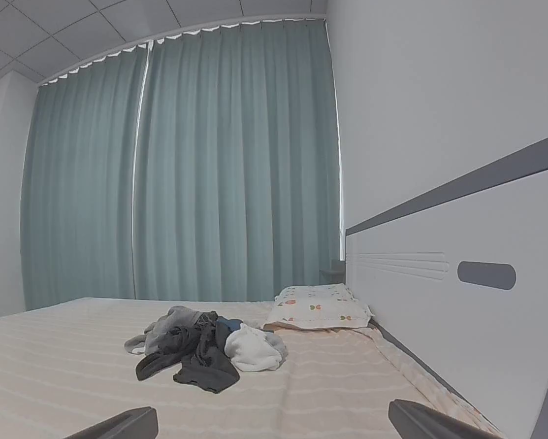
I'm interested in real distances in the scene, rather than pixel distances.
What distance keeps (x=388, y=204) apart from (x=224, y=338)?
728 millimetres

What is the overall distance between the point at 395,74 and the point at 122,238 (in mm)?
2191

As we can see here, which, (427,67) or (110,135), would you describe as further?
(110,135)

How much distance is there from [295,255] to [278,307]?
962mm

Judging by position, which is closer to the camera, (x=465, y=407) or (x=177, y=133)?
(x=465, y=407)

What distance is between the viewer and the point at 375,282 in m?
0.956

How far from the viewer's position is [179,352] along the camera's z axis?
0.623m

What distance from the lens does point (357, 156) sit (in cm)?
140.4

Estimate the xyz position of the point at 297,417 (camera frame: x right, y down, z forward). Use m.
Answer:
(0.046, 0.349, 0.366)

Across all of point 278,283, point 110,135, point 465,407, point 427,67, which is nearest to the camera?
point 465,407

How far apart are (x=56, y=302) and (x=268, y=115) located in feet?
8.855

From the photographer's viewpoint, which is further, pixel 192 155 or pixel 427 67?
pixel 192 155

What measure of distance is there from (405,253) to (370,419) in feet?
1.630

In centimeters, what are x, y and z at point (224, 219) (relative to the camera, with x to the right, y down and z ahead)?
(-38.4, -0.6, 197.4)

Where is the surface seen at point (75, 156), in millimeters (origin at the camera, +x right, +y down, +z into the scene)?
(-1936, -725, 2159)

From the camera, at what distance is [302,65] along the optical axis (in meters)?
2.113

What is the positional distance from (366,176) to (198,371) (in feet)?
3.614

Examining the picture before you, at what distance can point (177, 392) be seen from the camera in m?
0.444

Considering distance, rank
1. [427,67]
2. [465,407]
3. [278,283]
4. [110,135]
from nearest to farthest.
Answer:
[465,407], [427,67], [278,283], [110,135]

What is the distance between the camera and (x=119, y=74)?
2.244 m

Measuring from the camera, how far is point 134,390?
433 millimetres

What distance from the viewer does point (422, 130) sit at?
639mm

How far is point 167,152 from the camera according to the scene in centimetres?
208.0
